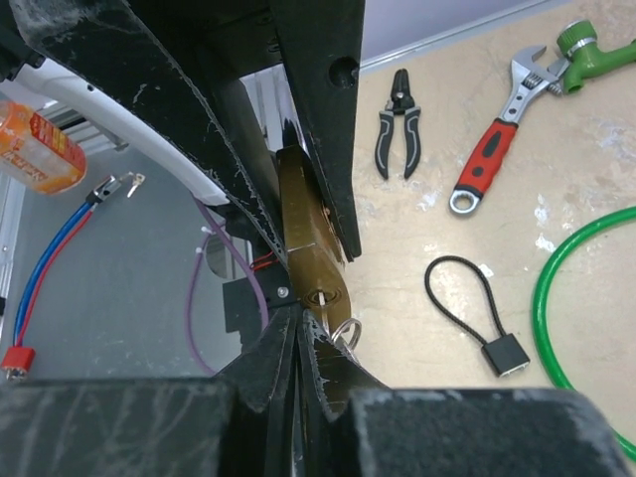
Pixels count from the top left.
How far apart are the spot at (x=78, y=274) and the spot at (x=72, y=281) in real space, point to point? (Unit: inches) 0.5 inches
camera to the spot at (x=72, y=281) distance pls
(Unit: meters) 0.629 meters
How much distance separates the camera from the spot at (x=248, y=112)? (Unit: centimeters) 14.2 centimeters
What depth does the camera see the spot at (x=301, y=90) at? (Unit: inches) 4.3 inches
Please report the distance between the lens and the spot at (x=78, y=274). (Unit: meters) 0.632 meters
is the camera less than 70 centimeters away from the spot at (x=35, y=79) yes
